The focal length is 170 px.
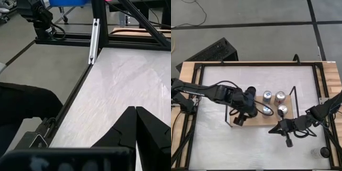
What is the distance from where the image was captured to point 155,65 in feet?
1.658

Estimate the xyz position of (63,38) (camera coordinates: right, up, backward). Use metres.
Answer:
(-0.085, 0.187, -0.711)

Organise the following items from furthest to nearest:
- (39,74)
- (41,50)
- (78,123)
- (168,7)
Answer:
(41,50) > (39,74) > (168,7) > (78,123)

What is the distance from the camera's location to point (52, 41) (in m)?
0.712

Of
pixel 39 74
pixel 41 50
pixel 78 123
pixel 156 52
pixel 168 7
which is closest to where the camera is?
pixel 78 123

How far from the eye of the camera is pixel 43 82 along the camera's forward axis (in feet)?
6.453

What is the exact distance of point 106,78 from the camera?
0.499m

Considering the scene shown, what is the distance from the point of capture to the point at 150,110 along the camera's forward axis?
380 mm

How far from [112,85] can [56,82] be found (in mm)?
1492

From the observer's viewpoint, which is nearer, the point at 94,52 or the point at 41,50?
the point at 94,52

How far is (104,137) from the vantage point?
0.066m

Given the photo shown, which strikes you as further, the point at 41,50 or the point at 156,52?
the point at 41,50

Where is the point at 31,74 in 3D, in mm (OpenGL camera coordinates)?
(-607, 129, -2124)

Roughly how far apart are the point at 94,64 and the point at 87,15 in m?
2.988

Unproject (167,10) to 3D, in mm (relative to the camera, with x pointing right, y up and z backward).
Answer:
(452, 416, -876)

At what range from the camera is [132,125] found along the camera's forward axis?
74 mm

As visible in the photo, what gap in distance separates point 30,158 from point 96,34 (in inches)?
22.56

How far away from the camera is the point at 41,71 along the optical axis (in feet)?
7.027

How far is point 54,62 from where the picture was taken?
2250 mm

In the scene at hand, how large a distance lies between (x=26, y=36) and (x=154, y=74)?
2845 millimetres

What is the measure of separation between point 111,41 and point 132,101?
0.298 m

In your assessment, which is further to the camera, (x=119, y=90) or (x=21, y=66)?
(x=21, y=66)
